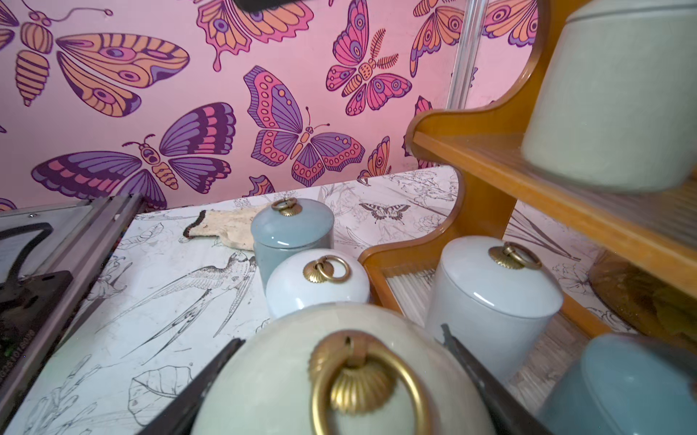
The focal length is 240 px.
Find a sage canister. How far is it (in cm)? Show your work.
Position in the image: (294, 225)
Edges: (255, 256), (328, 207)
Apparent size = sqrt((328 - 255)^2 + (256 - 207)^2) = 88 px
Physical size ≈ 8.2 cm
Depth = focal length * physical size / apparent size = 240 * 8.2 / 88 = 22.4 cm
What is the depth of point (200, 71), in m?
0.422
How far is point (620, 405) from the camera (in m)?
0.106
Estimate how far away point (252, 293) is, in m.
0.273
